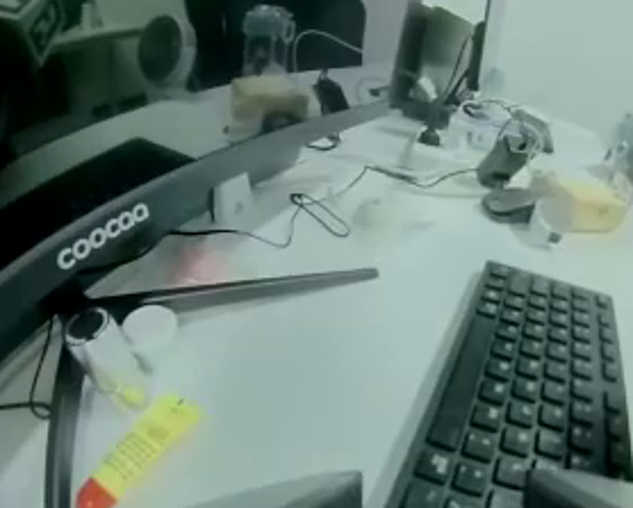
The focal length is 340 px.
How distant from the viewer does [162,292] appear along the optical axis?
0.778ft

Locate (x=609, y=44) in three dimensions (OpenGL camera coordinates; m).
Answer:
(1.479, 1.273, -1.322)

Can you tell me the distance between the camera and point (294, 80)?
0.215 meters

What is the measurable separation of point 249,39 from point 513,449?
25.0 centimetres

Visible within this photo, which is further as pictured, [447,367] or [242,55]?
[447,367]

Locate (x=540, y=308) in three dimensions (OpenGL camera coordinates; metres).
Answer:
(0.174, -0.041, -0.227)

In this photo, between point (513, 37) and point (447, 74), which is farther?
point (513, 37)

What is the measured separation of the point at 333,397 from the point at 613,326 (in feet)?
0.755

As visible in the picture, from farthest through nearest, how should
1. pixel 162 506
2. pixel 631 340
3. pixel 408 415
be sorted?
pixel 631 340
pixel 408 415
pixel 162 506

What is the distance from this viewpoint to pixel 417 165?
0.499 metres

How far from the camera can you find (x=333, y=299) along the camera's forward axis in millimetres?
270

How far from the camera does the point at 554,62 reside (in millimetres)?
1535

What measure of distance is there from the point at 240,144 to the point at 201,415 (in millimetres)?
152

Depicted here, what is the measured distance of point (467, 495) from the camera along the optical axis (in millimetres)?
125

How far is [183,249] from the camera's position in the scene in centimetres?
29.5

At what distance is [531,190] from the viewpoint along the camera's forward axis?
0.424 m

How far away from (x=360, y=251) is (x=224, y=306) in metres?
0.131

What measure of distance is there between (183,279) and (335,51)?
0.196m

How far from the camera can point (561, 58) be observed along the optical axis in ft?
4.926

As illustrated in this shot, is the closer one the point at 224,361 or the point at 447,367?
the point at 447,367

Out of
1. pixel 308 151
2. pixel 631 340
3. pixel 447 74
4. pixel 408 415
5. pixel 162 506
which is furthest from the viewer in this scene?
pixel 447 74

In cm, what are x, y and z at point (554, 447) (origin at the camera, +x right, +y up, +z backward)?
(12.1, -10.4, -13.3)

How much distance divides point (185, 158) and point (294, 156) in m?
0.278
